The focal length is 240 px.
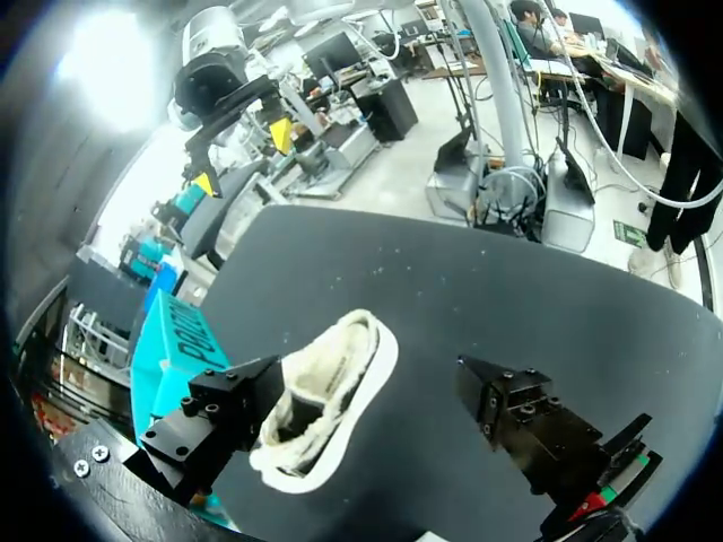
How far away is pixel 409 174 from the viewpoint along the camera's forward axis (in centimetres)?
163.6

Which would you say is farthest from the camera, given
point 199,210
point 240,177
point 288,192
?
point 288,192

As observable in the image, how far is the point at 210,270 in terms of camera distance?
4.017 feet

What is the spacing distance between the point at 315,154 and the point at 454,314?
91.77 inches

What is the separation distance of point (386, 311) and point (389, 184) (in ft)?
5.114

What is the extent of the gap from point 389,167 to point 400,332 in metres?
1.797

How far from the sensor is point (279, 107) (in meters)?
0.192

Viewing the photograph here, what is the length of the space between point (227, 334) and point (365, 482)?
42.0 centimetres

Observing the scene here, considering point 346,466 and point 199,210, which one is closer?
point 346,466

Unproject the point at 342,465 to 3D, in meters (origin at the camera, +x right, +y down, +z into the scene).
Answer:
(-0.031, 0.230, 0.225)

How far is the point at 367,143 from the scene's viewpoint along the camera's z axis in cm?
192.8

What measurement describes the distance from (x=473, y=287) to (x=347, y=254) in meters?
0.213

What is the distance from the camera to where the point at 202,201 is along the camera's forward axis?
1775mm

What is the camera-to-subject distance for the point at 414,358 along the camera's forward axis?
0.261 meters

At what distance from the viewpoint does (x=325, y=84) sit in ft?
5.704

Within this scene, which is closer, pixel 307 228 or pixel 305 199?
pixel 307 228

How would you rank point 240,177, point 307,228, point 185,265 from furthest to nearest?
point 240,177, point 185,265, point 307,228

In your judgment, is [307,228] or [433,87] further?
[433,87]

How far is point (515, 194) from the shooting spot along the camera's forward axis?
886 mm

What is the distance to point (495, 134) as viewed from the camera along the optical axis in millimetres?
1452

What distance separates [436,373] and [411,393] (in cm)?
3.6

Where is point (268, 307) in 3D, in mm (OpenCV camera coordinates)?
(-193, 58, 432)

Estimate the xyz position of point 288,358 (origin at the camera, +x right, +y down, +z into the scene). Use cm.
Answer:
(-8.9, 9.0, 24.6)
